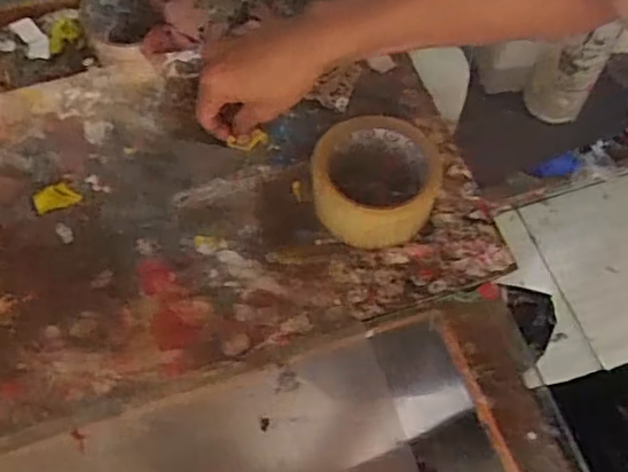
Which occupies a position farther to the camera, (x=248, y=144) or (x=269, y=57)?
(x=248, y=144)

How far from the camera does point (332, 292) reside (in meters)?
0.526

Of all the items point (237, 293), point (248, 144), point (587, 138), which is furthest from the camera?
point (587, 138)

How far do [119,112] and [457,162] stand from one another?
0.989 feet

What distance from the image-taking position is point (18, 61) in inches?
24.35

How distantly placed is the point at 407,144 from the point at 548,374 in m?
0.748

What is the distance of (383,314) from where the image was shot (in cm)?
52.0

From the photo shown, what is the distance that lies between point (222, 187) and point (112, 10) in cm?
20.2

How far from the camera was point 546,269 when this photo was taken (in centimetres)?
120.2

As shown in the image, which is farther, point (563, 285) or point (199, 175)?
point (563, 285)

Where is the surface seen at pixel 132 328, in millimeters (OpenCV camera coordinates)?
(-141, 72, 511)

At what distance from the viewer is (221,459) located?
0.471 meters

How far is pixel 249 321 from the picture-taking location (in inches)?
20.24

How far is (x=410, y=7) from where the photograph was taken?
46.3 centimetres

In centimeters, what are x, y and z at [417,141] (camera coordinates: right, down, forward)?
(8.5, -7.7, 53.7)

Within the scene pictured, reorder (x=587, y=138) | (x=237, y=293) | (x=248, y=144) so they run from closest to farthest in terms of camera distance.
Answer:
(x=237, y=293) < (x=248, y=144) < (x=587, y=138)

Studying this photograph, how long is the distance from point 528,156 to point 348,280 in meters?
0.538

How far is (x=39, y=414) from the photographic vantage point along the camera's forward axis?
481 millimetres

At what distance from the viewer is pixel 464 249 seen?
54.1cm

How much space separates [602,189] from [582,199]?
3.8 cm

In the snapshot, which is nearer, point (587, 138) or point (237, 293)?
point (237, 293)

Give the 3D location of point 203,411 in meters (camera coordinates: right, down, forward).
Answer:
(-0.081, 0.130, 0.484)
